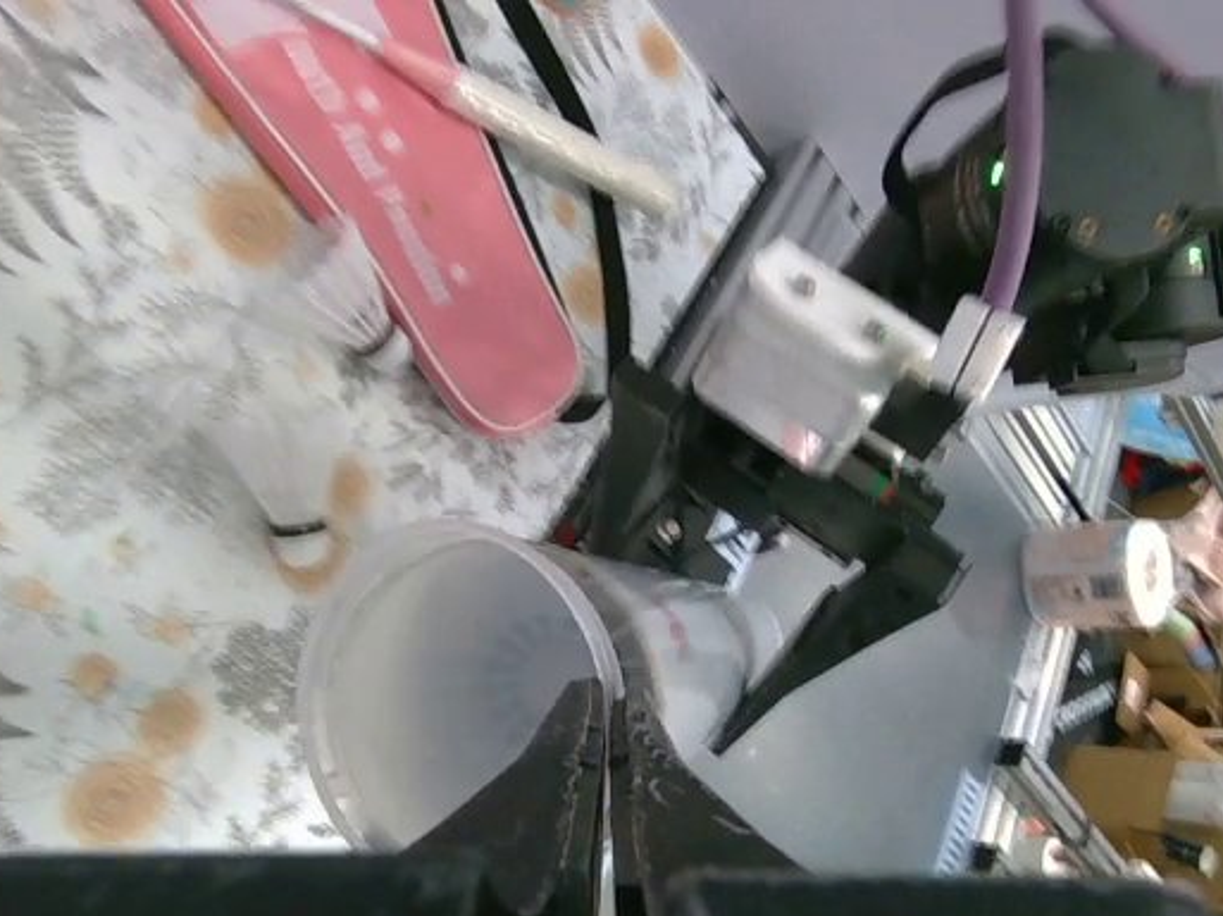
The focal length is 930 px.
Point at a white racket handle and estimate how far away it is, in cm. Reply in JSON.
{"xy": [477, 101], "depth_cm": 53.3}
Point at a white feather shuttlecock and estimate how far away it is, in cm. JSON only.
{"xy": [282, 447], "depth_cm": 47.3}
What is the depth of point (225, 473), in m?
0.454
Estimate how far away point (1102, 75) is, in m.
0.235
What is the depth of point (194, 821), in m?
0.430
